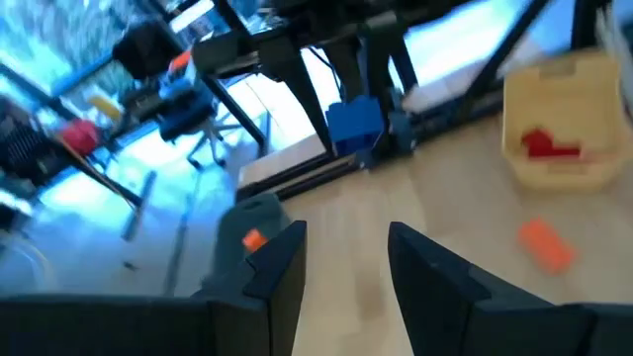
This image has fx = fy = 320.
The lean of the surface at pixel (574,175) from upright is 8°.
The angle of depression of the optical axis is 42°.
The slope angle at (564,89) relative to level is 72°.
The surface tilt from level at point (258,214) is 79°.
